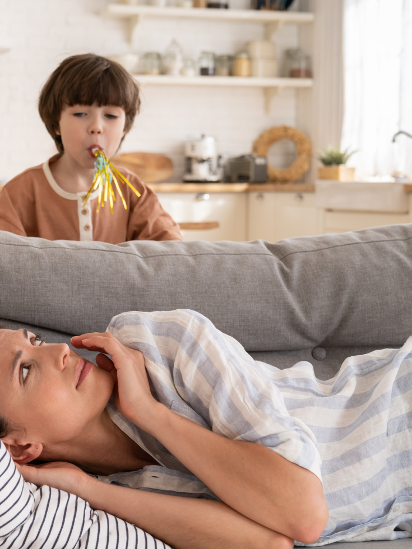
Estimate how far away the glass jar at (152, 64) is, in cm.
518.0
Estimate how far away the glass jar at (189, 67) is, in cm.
525.8
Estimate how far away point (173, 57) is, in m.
5.184
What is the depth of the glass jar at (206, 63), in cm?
525.8
